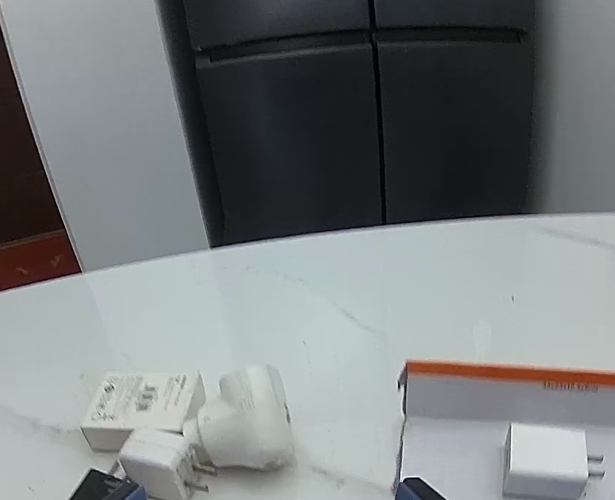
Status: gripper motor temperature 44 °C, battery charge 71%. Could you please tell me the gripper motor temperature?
The gripper motor temperature is 44 °C.
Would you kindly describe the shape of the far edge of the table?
The far edge of the table is gently curved.
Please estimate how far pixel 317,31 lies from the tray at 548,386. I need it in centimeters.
102.4cm.
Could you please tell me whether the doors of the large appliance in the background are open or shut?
They are shut.
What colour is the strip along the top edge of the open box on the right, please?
Orange.
